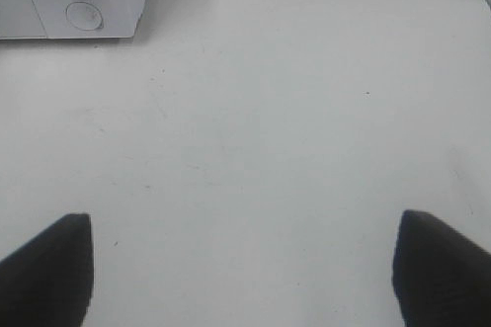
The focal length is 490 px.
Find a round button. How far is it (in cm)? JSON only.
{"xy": [84, 17], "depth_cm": 50.3}
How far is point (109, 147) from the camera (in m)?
0.45
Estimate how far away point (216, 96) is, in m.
0.49
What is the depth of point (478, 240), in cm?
38.1
